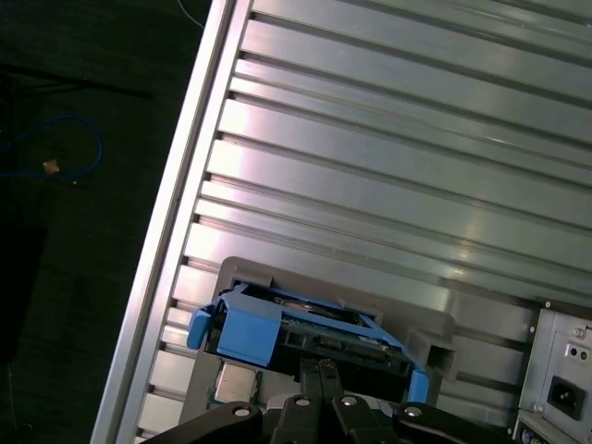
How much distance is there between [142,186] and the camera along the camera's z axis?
1142 millimetres

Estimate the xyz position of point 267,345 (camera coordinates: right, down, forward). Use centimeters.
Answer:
(-1.4, 5.7, 17.4)

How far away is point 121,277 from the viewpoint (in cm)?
112.6

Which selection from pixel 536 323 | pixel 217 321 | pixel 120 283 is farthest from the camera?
pixel 120 283

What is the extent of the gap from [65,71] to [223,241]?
3.879ft

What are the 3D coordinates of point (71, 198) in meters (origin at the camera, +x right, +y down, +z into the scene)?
(-0.705, -0.087, 1.138)

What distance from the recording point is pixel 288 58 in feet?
1.121

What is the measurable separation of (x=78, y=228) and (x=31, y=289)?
0.766ft

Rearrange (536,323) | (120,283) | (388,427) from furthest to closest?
(120,283) > (536,323) > (388,427)

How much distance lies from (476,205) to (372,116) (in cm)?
12.9

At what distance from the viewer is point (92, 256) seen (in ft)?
3.705

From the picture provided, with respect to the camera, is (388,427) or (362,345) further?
(362,345)

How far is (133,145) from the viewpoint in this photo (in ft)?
3.768

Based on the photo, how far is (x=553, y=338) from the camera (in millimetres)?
321

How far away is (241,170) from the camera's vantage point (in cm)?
33.8

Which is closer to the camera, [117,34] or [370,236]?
[370,236]

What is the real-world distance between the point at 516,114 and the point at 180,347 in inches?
14.98

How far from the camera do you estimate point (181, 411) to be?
320 millimetres

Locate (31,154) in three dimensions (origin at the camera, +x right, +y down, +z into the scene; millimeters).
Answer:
(-833, -227, 1140)

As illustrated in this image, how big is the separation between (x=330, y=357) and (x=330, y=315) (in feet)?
0.297

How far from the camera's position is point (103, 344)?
1.116 meters

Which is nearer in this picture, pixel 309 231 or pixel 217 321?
pixel 217 321

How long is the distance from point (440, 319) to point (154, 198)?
100.8 centimetres
